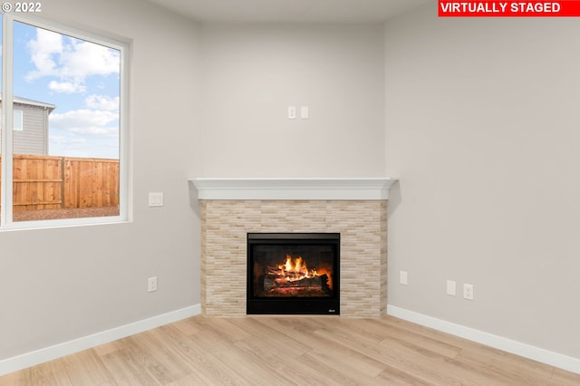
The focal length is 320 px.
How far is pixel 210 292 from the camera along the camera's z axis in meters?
2.92

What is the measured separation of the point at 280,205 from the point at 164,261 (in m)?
1.11

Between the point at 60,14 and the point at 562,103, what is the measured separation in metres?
3.39

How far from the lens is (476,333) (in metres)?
2.44

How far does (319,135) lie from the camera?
9.93ft

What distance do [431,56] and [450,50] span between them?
0.51ft

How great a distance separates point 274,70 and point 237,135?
698 millimetres

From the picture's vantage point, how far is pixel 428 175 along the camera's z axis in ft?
8.94

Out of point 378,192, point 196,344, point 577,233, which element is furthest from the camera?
point 378,192

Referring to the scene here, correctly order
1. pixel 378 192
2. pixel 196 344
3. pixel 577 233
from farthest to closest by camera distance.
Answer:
pixel 378 192, pixel 196 344, pixel 577 233

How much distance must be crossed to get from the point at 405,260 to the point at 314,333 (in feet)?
3.40

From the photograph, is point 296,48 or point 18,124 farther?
point 296,48

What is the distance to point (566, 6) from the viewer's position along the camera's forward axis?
2.08 m

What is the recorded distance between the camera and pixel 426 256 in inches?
108

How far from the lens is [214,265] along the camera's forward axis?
293cm

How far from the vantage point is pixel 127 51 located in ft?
8.75

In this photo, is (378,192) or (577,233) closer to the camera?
(577,233)

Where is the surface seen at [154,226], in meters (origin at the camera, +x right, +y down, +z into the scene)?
(-1.14, 0.29, 2.72)

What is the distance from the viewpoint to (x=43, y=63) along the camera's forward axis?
2289 millimetres

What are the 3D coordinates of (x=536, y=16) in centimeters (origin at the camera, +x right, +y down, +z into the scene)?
(165, -118, 216)

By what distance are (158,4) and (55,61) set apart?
93cm

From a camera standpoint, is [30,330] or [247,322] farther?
[247,322]

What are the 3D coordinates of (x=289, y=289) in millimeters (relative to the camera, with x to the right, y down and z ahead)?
(-4, 899, 3016)
